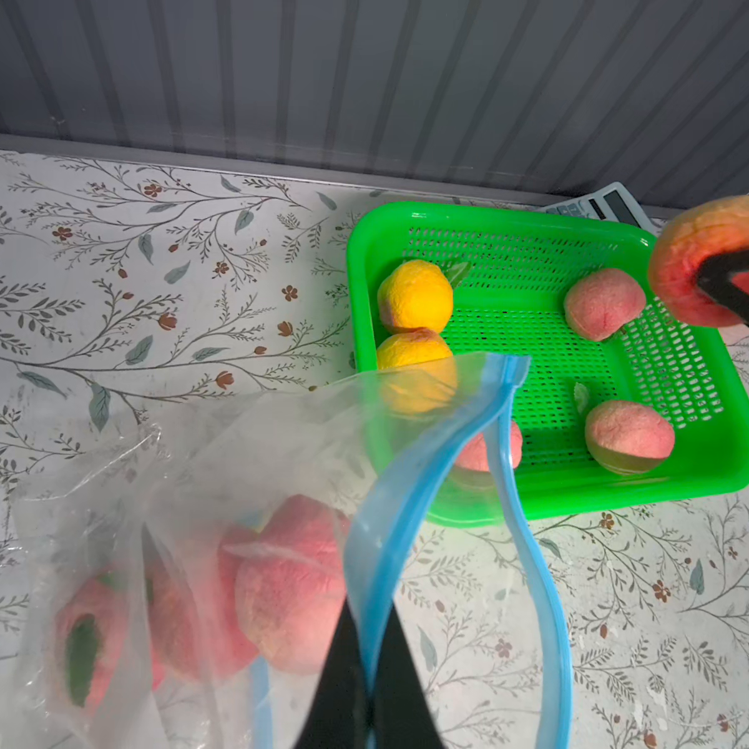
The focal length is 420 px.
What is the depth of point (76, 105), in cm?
41.0
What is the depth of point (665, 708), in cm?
36.9
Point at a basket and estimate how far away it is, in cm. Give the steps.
Position in the image: (713, 480)
Opposite edges: (541, 212), (567, 515)
Span in the image = √((567 - 541)² + (515 - 212)²) = 304 px
Real span ≈ 26.6 cm
Depth = focal length × real span / span in the image = 420 × 26.6 / 304 = 36.8 cm
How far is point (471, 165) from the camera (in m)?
0.541
